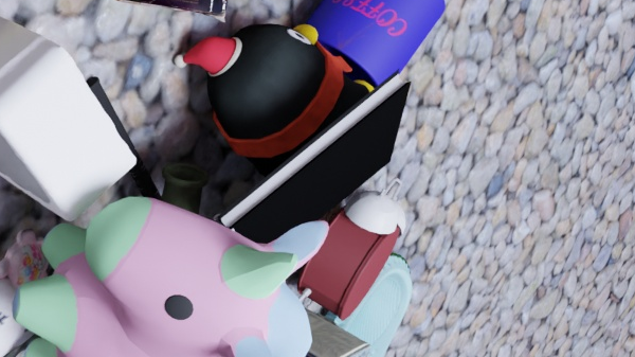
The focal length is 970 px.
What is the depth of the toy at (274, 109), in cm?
67.9
